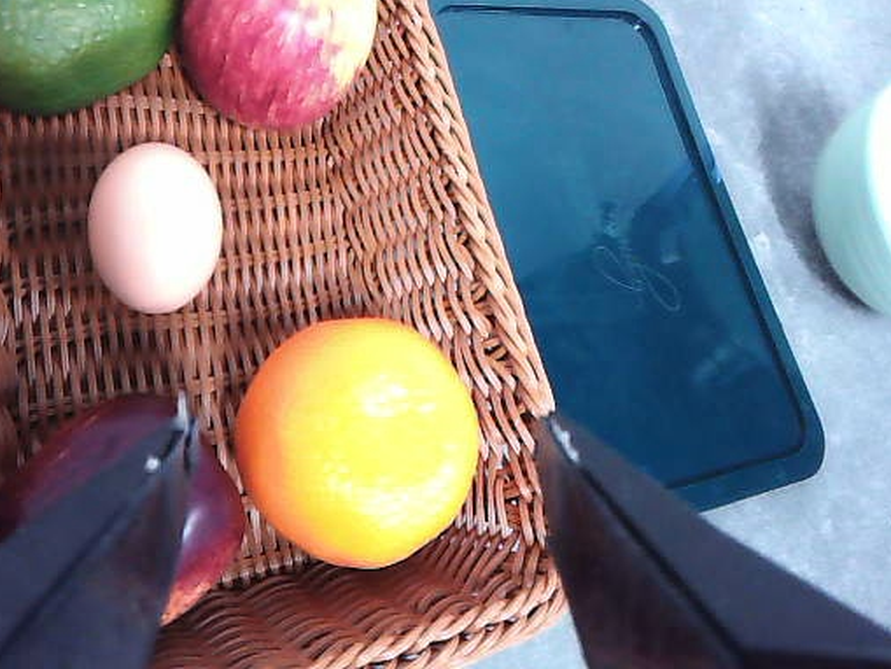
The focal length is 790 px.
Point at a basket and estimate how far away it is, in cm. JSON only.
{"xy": [357, 214], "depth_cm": 32.7}
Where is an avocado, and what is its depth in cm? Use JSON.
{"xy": [65, 20], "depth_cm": 25.9}
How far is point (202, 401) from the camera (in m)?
0.284
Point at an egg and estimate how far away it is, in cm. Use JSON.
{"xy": [154, 218], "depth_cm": 25.8}
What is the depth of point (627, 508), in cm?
9.5
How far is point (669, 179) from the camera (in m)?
0.426
